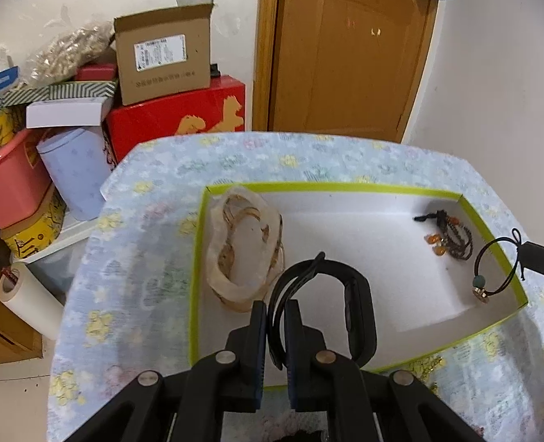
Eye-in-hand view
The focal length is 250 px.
Q: Can you tell how far pixel [420, 89] is from the camera in mm?
A: 1074mm
Q: Checking: how far is pixel [123, 331] from my camera right now in mm?
A: 137mm
Q: Using depth, how far is pixel [317, 147] from pixel [123, 331] in mm?
A: 304mm
Q: I'd like the distance from the camera to pixel [449, 109]. (in mm)
A: 995mm
Q: What depth would a depth sensor at the camera report for pixel [384, 387] in mm?
A: 59mm
Q: Tell me which of pixel [125, 435] and pixel [317, 147] is more distant from the lens.
A: pixel [317, 147]
Q: How far do you reckon pixel [384, 387] is from pixel [125, 435] in mm?
A: 74mm
Q: What's the depth to pixel [128, 285] in mm?
A: 164mm
